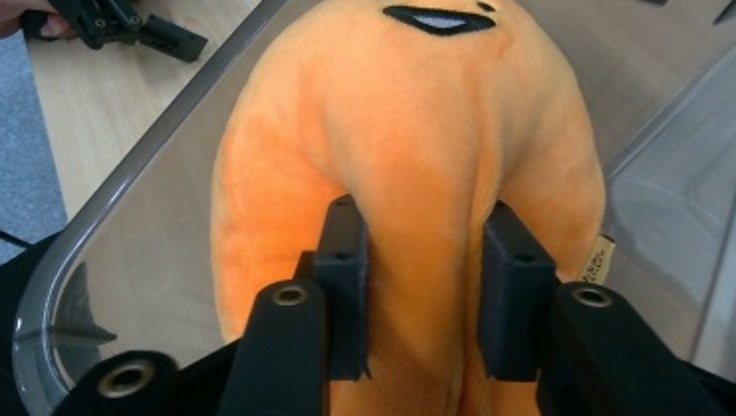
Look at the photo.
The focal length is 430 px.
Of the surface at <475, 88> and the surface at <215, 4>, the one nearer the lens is the surface at <475, 88>.
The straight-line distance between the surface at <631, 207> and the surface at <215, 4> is 332 mm.
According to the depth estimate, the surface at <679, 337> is 213 mm from the camera.
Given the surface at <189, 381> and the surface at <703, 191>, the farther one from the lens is the surface at <703, 191>.
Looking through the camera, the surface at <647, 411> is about 49 mm away.
